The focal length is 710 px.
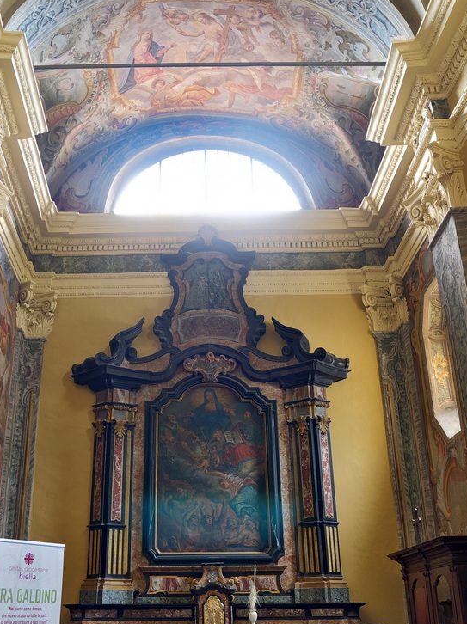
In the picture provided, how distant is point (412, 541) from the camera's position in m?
8.87

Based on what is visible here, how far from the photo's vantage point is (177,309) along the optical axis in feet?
33.5

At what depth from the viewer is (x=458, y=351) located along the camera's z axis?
6.97 metres

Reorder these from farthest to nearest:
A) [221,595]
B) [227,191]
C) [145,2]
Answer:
[227,191] → [145,2] → [221,595]

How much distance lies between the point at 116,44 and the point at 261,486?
641cm

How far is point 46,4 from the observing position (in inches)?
342

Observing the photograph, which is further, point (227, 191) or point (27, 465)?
point (227, 191)

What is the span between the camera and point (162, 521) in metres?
9.00

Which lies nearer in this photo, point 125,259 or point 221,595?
point 221,595

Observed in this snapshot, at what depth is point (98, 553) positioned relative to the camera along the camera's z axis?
28.4 feet

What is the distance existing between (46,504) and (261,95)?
22.4 ft

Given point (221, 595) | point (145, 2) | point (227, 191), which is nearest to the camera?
point (221, 595)

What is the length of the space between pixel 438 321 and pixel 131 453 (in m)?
4.32

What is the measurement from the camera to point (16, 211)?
936 centimetres

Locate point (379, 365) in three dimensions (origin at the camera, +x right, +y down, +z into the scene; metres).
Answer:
(2.05, 0.76, 9.99)

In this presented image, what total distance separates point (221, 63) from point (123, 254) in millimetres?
3013

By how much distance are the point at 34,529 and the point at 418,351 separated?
5511 millimetres

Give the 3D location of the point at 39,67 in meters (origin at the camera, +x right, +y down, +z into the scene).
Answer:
(-2.29, -2.89, 8.56)

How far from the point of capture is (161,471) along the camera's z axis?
928 centimetres

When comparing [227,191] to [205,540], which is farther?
[227,191]

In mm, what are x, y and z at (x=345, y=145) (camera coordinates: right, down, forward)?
(1709, -2539, 11139)

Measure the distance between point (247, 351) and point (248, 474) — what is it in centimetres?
172

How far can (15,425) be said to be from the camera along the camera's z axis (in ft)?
30.1
